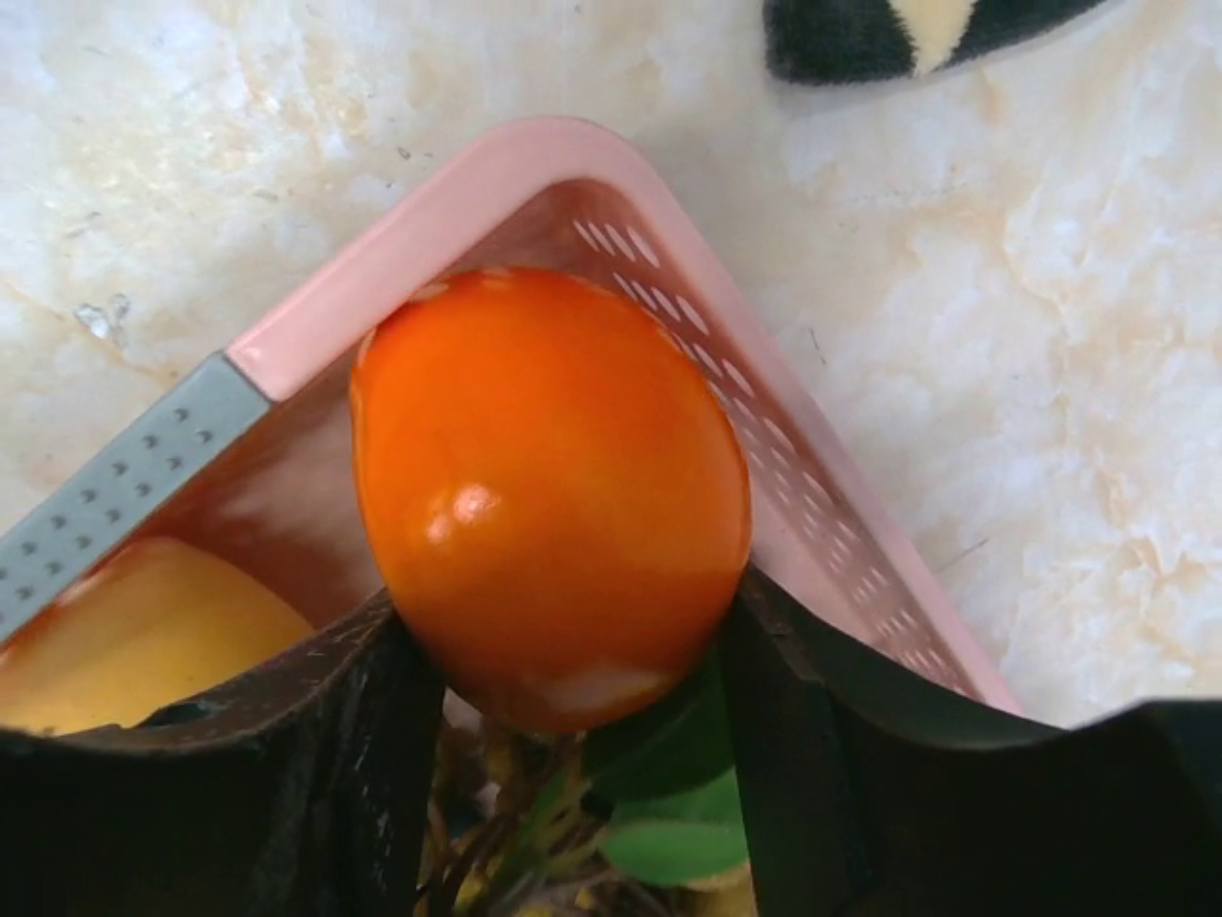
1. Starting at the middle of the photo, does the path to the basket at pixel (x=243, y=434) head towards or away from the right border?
away from
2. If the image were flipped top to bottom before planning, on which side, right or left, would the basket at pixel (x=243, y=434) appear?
left
